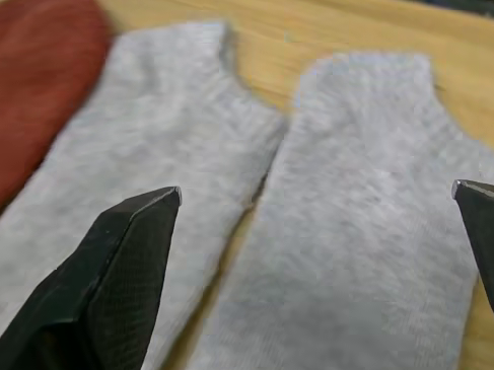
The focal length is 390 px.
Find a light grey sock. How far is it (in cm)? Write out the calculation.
Position in the image: (346, 297)
Edges: (258, 210), (471, 295)
Size in pixels = sqrt((471 - 258)**2 + (295 - 210)**2) = 229 px
True size ~ 8.3 cm
Depth = focal length * true size / size in pixels = 390 * 8.3 / 229 = 14.1 cm
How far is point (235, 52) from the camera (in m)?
0.184
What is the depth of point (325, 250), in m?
0.146
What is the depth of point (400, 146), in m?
0.163
